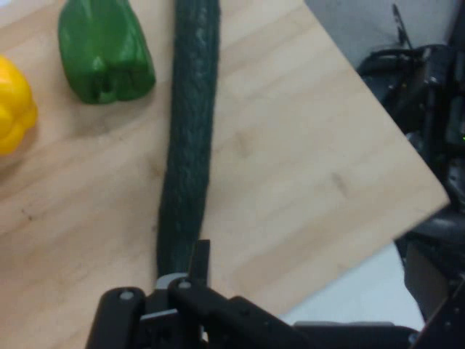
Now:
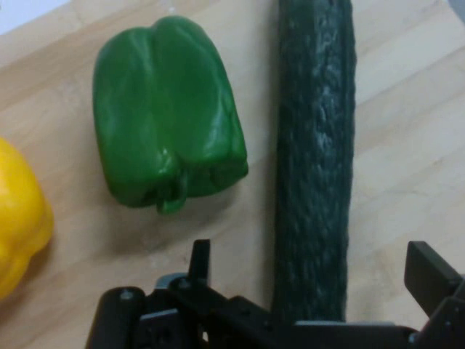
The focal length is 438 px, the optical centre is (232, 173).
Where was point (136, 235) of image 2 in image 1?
[90, 125]
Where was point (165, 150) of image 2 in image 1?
[98, 57]
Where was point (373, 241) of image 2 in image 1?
[235, 125]
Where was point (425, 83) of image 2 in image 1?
[272, 31]
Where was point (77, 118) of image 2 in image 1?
[52, 56]
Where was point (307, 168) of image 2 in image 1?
[187, 74]
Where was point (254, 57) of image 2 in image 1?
[165, 17]
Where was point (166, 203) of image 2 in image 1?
[103, 94]
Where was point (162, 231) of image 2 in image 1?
[106, 122]
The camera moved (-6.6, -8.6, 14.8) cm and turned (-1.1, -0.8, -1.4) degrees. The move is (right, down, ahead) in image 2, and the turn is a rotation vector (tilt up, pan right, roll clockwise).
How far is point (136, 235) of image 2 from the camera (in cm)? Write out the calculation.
Same point in image 1: (90, 125)
Lens distortion: small
Corrected for the turn = (90, 125) rotated by (1.1, 0.8, 1.4) degrees = (98, 113)
Disparity in y = 113 − 235 = -122 px
Pixels from centre = 113 − 173 = -60 px
Depth = (focal length × move down − pixels from centre × move ahead) / disparity = (438 × (-8.6) − (-60) × 14.8) / (-122) = (-3766.8 − (-888)) / (-122) = -2878.8 / (-122) = 23.6 cm
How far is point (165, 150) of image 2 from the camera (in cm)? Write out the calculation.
Same point in image 1: (98, 57)
Lens distortion: small
Corrected for the turn = (98, 57) rotated by (1.1, 0.8, 1.4) degrees = (107, 45)
Disparity in y = 45 − 150 = -105 px
Pixels from centre = 45 − 173 = -128 px
Depth = (focal length × move down − pixels from centre × move ahead) / disparity = (438 × (-8.6) − (-128) × 14.8) / (-105) = (-3766.8 − (-1894.4)) / (-105) = -1872.4 / (-105) = 17.8 cm
